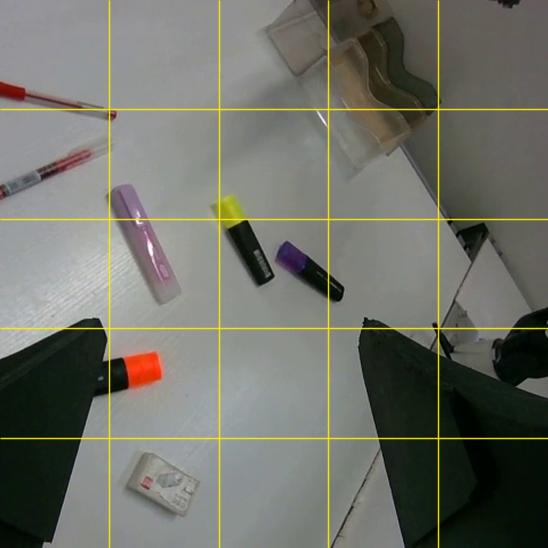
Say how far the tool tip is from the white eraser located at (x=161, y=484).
11.1 inches
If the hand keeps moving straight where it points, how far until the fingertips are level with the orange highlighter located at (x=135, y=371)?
4.0 inches
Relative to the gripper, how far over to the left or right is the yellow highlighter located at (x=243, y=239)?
right 0.2 inches
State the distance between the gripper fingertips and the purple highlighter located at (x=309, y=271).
15.5 inches
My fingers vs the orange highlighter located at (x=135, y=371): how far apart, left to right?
left 3.5 inches
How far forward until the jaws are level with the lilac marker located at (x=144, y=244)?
8.4 inches
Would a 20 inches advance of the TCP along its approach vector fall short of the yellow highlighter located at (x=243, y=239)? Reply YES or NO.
NO
